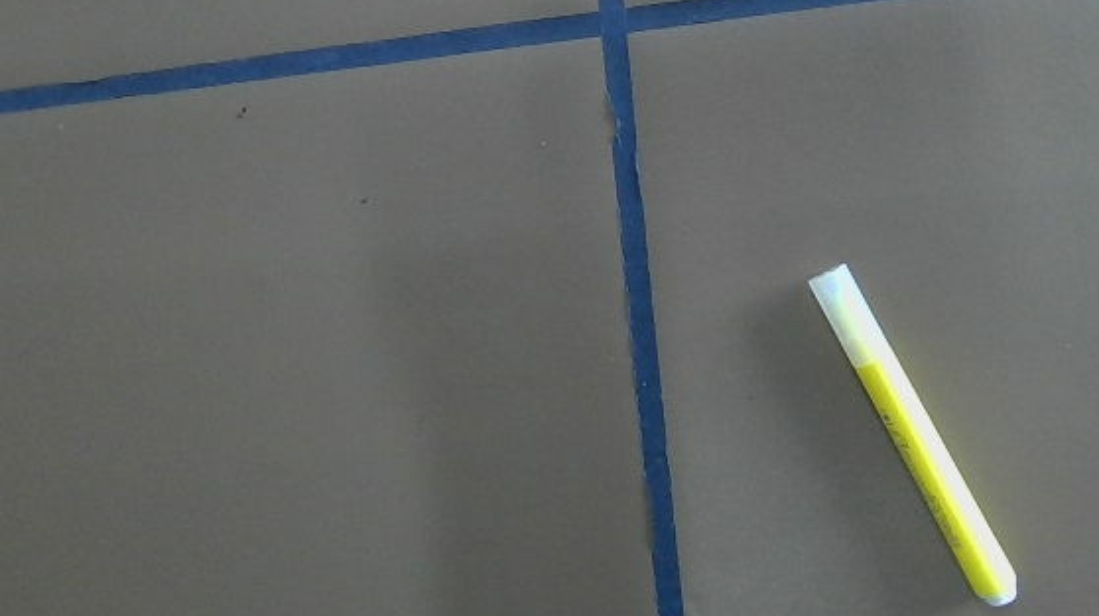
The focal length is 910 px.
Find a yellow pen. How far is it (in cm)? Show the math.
Location: (910, 433)
Endpoints: (828, 272), (1006, 605)
Size in pixels = sqrt((1006 - 828)**2 + (605 - 272)**2) = 378 px
Actual size ~ 13.7 cm
Distance from the camera = focal length * actual size / size in pixels = 910 * 13.7 / 378 = 33.0 cm
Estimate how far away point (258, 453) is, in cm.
37.6
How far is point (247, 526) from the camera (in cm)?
37.5
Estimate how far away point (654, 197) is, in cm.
35.9
